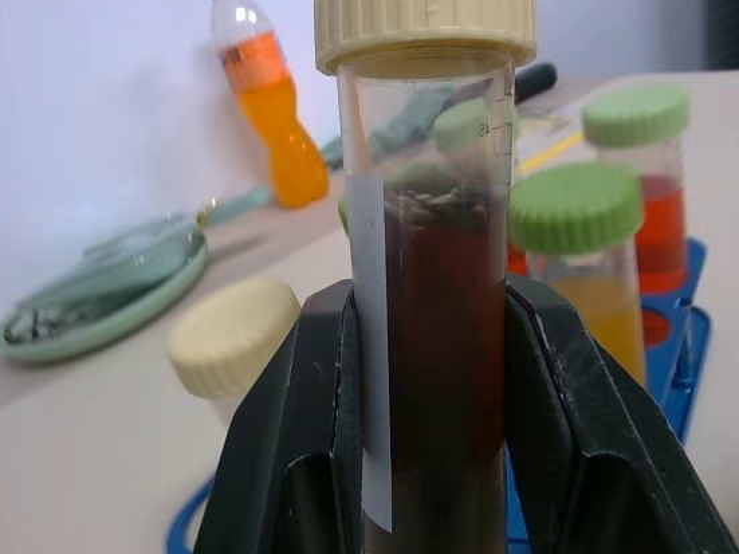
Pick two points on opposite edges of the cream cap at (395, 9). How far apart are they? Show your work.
Actual size ≈ 3.1 cm
Edges: (314, 13), (534, 4)
Size in pixels = √((534 - 314)² + (13 - 4)²) = 220 px
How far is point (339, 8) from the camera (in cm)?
7.1
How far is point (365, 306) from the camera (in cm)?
8.1
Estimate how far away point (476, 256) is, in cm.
7.6
